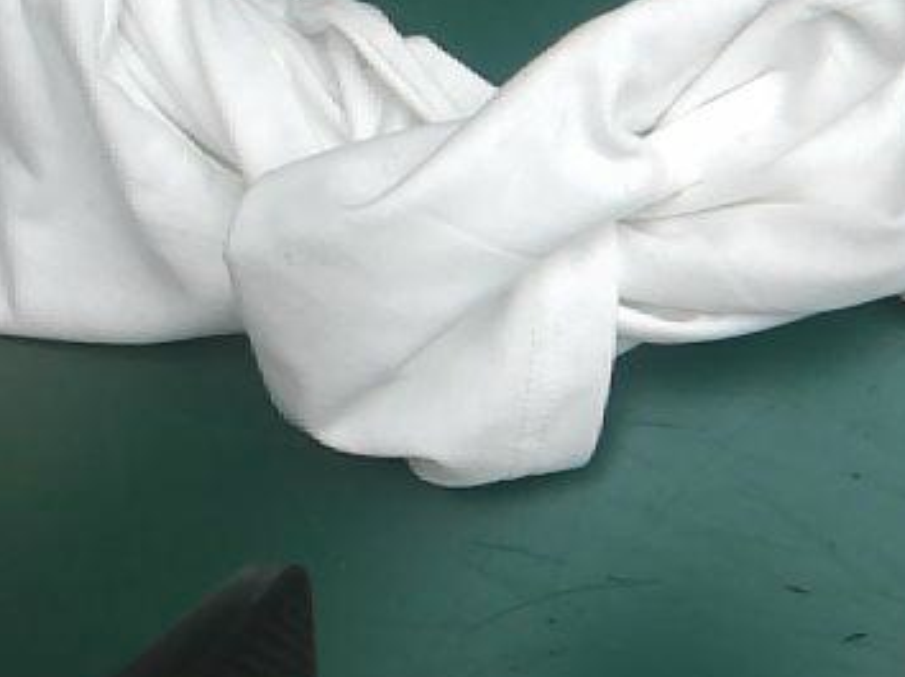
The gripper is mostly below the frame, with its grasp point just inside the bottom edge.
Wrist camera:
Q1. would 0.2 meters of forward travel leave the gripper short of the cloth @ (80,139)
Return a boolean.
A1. True

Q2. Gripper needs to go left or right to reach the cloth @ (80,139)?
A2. Left.

